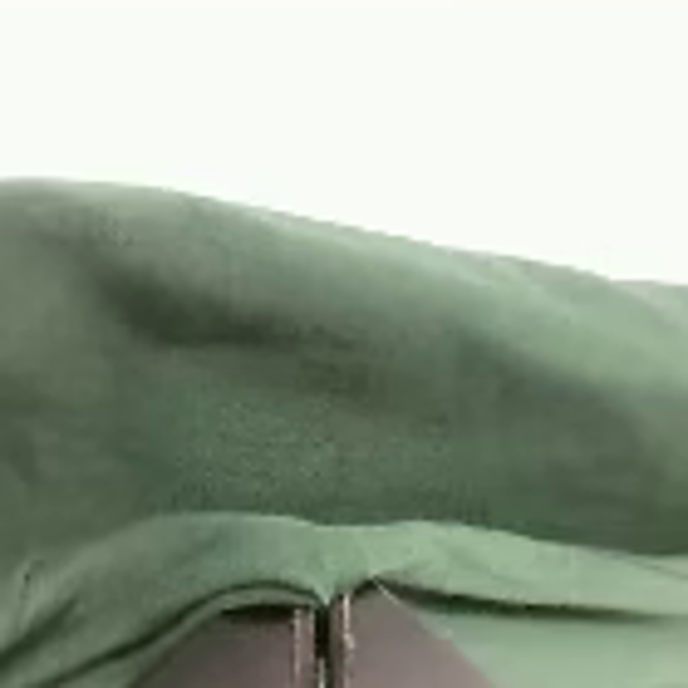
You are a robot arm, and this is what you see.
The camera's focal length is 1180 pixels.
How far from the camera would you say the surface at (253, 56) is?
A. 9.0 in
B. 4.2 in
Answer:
A
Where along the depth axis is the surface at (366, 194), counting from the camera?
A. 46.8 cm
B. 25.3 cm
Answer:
B
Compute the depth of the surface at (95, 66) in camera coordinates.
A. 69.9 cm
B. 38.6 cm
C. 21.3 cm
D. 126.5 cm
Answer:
C
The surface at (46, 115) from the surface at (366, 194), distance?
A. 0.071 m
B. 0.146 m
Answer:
A
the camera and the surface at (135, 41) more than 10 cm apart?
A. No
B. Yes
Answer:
B
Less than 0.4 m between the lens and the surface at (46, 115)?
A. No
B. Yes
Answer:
B
